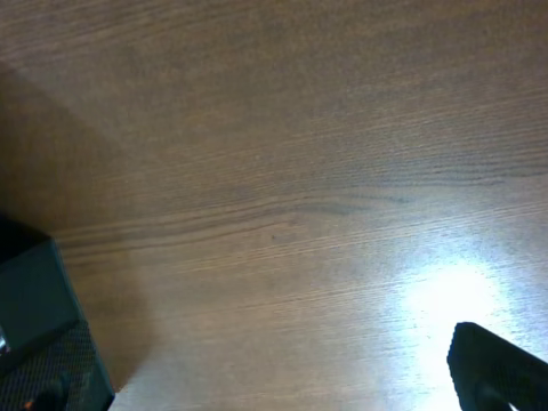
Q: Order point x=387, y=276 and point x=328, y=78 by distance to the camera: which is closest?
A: Point x=328, y=78.
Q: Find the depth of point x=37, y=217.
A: Roughly 32.7 cm.
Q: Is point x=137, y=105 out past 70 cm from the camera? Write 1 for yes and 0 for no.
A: 0
